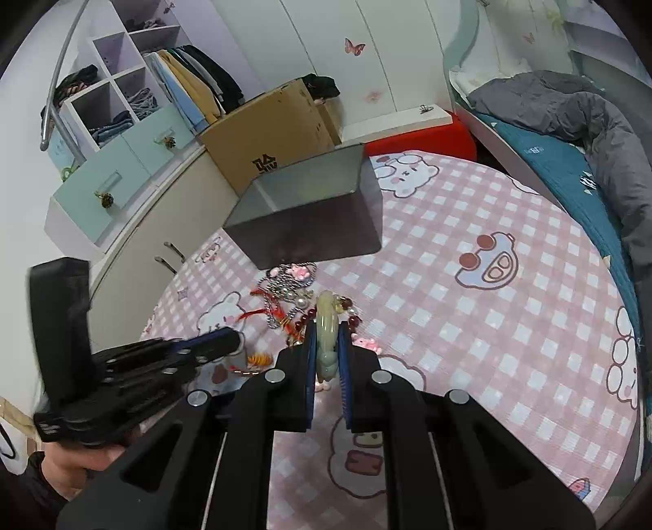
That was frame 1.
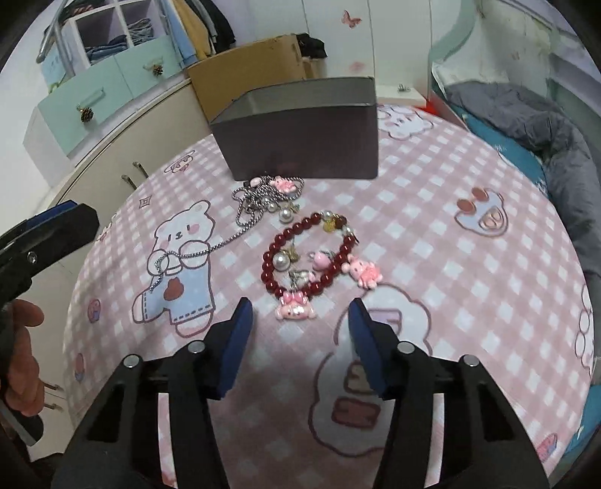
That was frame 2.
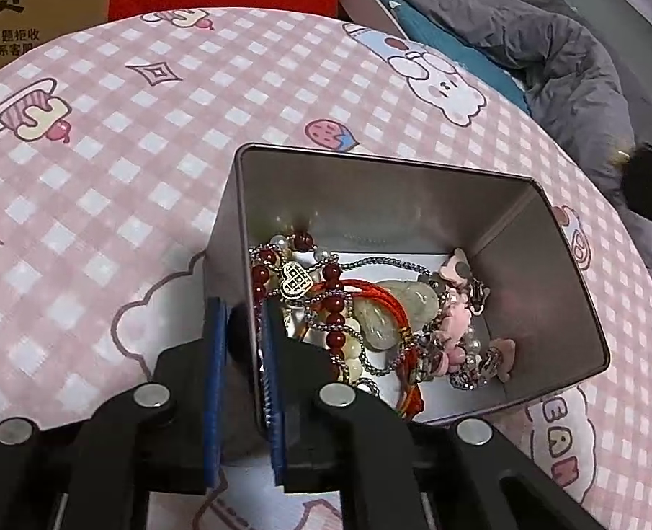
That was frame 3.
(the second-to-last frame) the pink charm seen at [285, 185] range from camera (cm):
19.4
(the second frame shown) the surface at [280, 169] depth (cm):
20.0
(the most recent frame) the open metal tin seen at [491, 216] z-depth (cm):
21.0
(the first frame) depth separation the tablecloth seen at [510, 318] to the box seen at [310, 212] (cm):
6.5
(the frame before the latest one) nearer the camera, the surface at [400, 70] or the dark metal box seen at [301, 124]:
dark metal box seen at [301, 124]
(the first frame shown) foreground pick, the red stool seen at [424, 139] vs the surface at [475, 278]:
surface at [475, 278]
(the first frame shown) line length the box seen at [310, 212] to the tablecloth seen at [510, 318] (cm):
17.2
